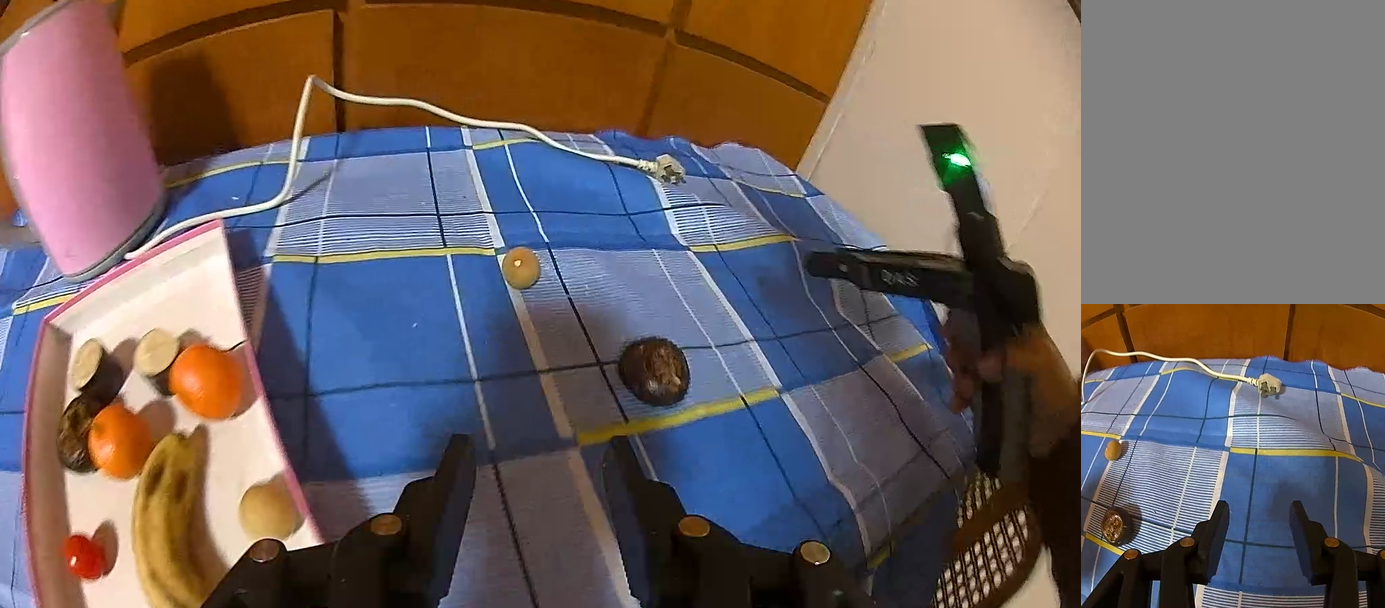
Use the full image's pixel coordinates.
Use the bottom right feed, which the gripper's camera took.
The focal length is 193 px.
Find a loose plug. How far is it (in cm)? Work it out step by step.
Location: (1269, 385)
Opposite edges: (1257, 385), (1282, 383)
Size in the image = sqrt((1282 - 1257)^2 + (385 - 383)^2) = 25 px
Physical size: about 3.9 cm
Distance from the camera = focal length * physical size / size in the image = 193 * 3.9 / 25 = 30.1 cm
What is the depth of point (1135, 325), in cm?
29.7
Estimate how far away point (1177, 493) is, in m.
0.205
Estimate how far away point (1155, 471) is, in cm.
21.6
